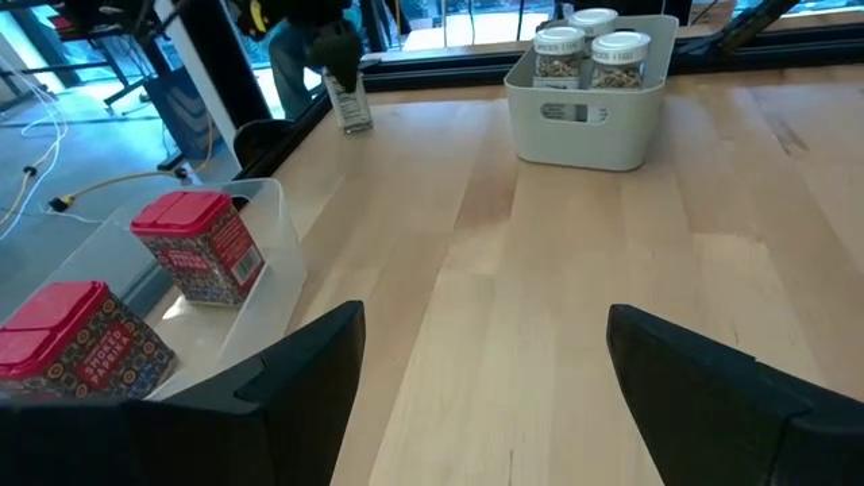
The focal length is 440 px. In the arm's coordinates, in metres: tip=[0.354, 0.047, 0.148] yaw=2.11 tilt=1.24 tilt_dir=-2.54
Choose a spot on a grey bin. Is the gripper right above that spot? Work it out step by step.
Grey bin: pixel (577, 143)
Spot straight below the gripper: below the image
Error right in the image ≈ 0.100 m
Error up in the image ≈ 0.298 m
Image right, in the arm's axes = (cos(yaw), sin(yaw)) = (cos(2.11), sin(2.11)) = (-0.513, 0.858)
Image up, in the arm's axes = (-sin(yaw), cos(yaw)) = (-0.858, -0.513)
Move = error right × image right + error up × image up = 0.100 × (-0.513, 0.858) + 0.298 × (-0.858, -0.513) = (-0.307, -0.067) m
Goal = tip + move = (0.354, 0.047) + (-0.307, -0.067) = (0.047, -0.020) m
Length of the move = √((-0.307)² + (-0.067)²) = 0.314 m
Lined up (within 0.02 m)? 0.314 ≥ 0.02, so no
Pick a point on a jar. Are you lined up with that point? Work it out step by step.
Jar: pixel (559, 41)
Spot straight below the gripper: below the image
Error right in the image ≈ 0.092 m
Error up in the image ≈ 0.337 m
Image right, in the arm's axes = (cos(yaw), sin(yaw)) = (cos(2.11), sin(2.11)) = (-0.513, 0.858)
Image up, in the arm's axes = (-sin(yaw), cos(yaw)) = (-0.858, -0.513)
Move = error right × image right + error up × image up = 0.092 × (-0.513, 0.858) + 0.337 × (-0.858, -0.513) = (-0.336, -0.094) m
Goal = tip + move = (0.354, 0.047) + (-0.336, -0.094) = (0.018, -0.047) m
Length of the move = √((-0.336)² + (-0.094)²) = 0.349 m
Lined up (within 0.02 m)? 0.349 ≥ 0.02, so no
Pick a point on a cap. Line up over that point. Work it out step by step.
Cap: pixel (618, 47)
Spot straight below the gripper: below the image
Error right in the image ≈ 0.129 m
Error up in the image ≈ 0.293 m
Image right, in the arm's axes = (cos(yaw), sin(yaw)) = (cos(2.11), sin(2.11)) = (-0.513, 0.858)
Image up, in the arm's axes = (-sin(yaw), cos(yaw)) = (-0.858, -0.513)
Move = error right × image right + error up × image up = 0.129 × (-0.513, 0.858) + 0.293 × (-0.858, -0.513) = (-0.318, -0.040) m
Goal = tip + move = (0.354, 0.047) + (-0.318, -0.040) = (0.036, 0.007) m
Length of the move = √((-0.318)² + (-0.040)²) = 0.321 m
Already lined up (within 0.02 m)? 0.321 ≥ 0.02, so no
